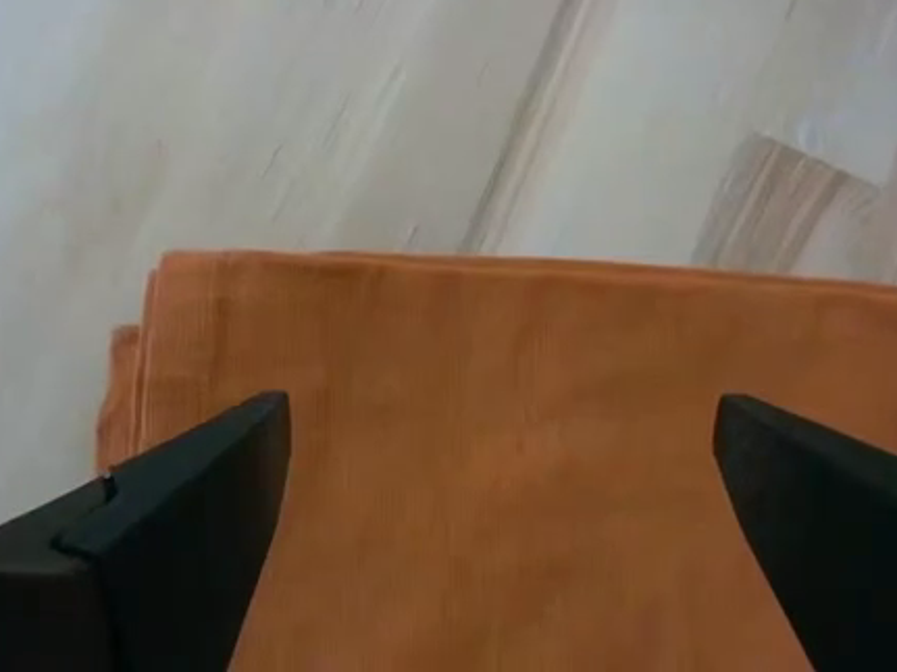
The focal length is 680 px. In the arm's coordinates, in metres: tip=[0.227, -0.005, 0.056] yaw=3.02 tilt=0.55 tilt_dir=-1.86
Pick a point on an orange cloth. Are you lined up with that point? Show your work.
Orange cloth: pixel (510, 533)
Where the gripper would land: (467, 426)
Gap right in the image: about 0.011 m
Gap up in the image: about -0.024 m
Image right, in the arm's axes = (cos(yaw), sin(yaw)) = (cos(3.02), sin(3.02)) = (-0.993, 0.121)
Image up, in the arm's axes = (-sin(yaw), cos(yaw)) = (-0.121, -0.993)
Move = gap right * image right + gap up * image up = 0.011 * (-0.993, 0.121) + (-0.024) * (-0.121, -0.993) = (-0.008, 0.025) m
Target = tip + move = (0.227, -0.005) + (-0.008, 0.025) = (0.219, 0.020) m
Distance to move = sqrt((-0.008)^2 + 0.025^2) = 0.026 m
Lined up (within 0.02 m)? 0.026 >= 0.02, so no
